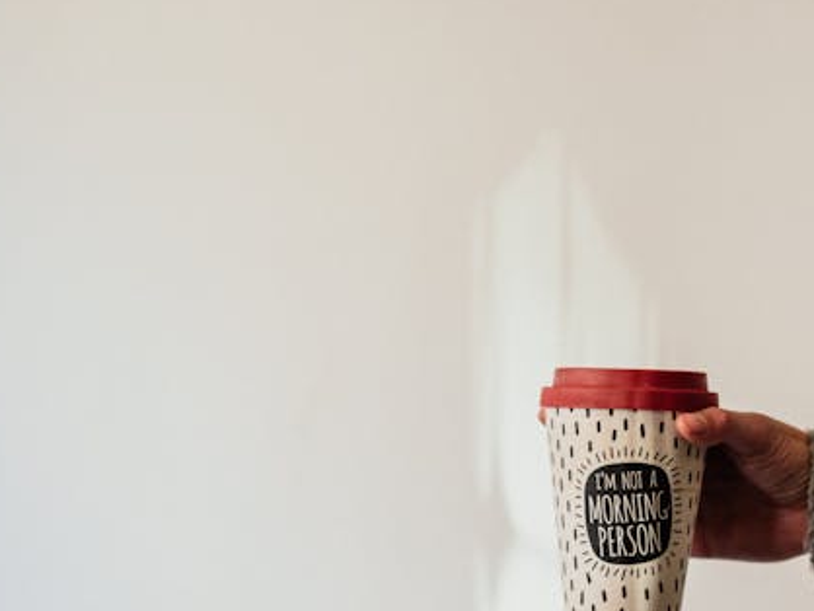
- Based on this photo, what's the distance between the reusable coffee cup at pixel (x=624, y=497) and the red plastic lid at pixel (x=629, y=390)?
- 0.06 metres
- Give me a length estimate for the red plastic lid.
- 0.09 metres
